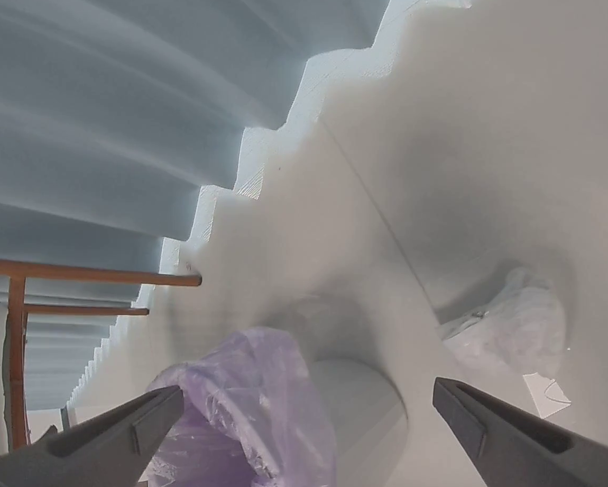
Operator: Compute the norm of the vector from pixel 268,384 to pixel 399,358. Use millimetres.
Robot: 215 mm
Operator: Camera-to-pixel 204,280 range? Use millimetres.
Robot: 609 mm
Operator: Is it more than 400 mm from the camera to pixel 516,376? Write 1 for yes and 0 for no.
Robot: 0
